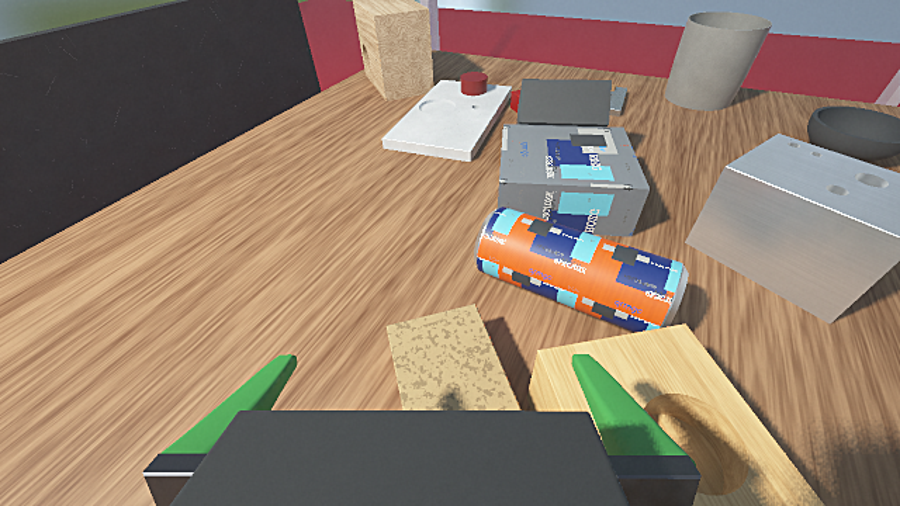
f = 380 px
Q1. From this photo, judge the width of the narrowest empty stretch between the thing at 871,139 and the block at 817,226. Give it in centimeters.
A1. 14.1

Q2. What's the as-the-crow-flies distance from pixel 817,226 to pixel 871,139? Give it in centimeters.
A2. 23.1

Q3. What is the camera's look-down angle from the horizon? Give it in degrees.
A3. 44

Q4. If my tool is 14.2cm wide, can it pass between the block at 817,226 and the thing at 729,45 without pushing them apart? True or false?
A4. True

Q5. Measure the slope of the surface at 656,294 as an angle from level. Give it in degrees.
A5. 42

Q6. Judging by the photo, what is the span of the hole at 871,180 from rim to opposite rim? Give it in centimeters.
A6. 1.8

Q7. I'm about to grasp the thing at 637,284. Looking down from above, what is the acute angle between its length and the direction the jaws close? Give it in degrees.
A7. 30

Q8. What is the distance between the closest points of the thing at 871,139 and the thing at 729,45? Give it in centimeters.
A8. 9.4

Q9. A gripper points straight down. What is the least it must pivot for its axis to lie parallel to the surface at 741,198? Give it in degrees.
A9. 0

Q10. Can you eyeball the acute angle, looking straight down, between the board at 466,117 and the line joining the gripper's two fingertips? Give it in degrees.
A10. 71

